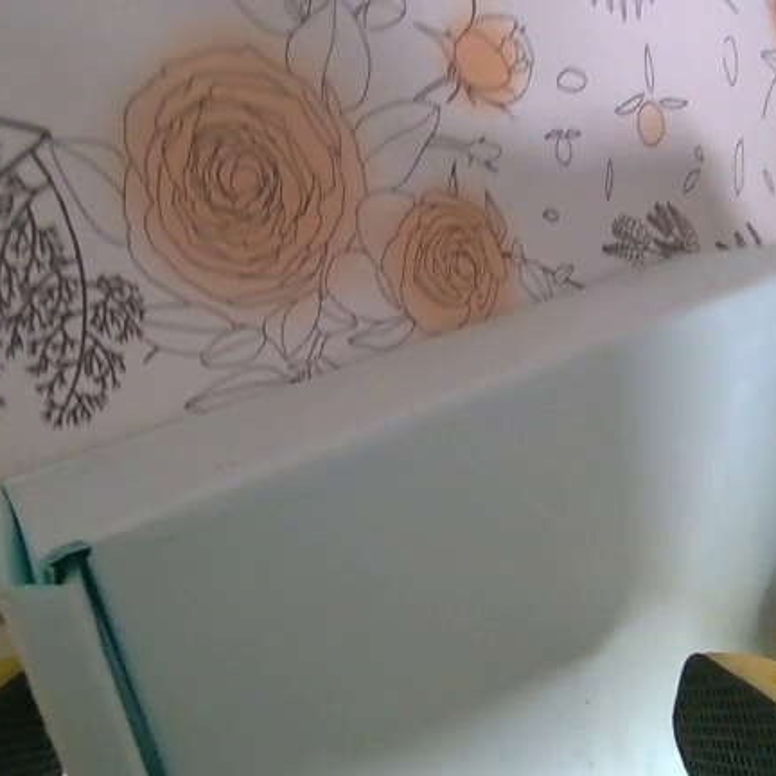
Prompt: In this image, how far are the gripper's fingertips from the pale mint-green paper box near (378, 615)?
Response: 0.7 inches

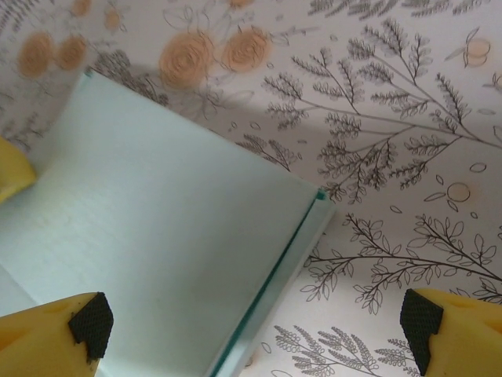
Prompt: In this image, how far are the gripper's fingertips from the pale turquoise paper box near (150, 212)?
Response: 3.1 inches

